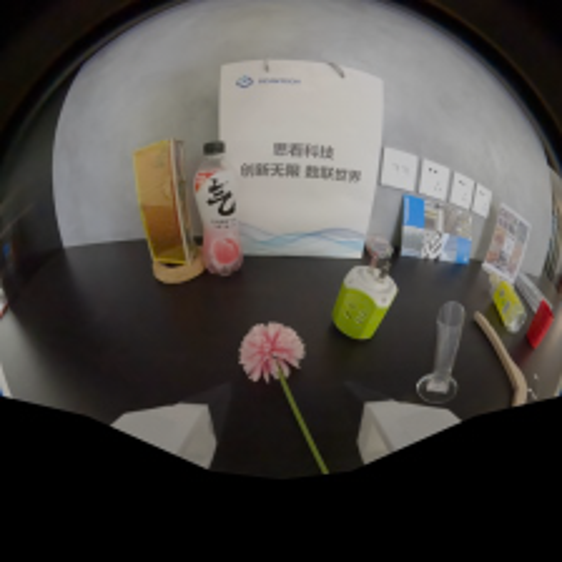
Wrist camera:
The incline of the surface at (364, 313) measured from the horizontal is 88°.
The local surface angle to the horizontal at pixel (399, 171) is 88°.
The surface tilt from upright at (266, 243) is 4°.
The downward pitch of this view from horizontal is 35°.
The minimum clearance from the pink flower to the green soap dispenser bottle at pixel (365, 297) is 5.5 centimetres.
